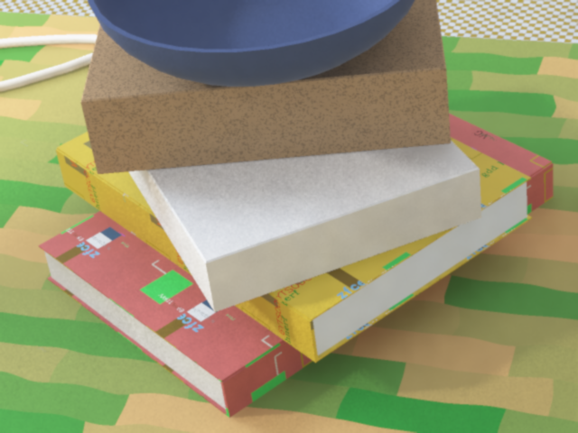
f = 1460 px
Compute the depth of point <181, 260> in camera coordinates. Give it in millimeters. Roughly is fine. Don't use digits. eight hundred four millimetres
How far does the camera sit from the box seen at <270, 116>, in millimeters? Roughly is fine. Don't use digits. seven hundred sixty millimetres
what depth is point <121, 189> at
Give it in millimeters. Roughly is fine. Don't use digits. eight hundred twenty-eight millimetres
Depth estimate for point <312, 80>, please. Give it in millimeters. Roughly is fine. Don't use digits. seven hundred forty-seven millimetres
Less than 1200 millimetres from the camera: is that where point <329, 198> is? yes
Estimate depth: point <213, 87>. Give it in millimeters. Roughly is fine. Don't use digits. seven hundred fifty-two millimetres
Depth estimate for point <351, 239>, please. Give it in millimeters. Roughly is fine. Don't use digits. seven hundred forty millimetres
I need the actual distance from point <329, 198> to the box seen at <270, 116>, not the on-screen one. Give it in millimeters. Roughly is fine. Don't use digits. fifty-five millimetres
